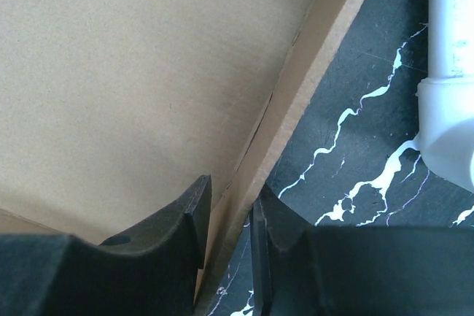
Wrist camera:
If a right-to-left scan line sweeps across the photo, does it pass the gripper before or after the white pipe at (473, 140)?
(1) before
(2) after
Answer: (2) after
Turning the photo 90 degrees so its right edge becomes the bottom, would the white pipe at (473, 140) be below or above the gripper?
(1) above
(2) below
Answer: (2) below
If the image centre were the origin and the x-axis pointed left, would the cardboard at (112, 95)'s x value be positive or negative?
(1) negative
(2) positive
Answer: (2) positive
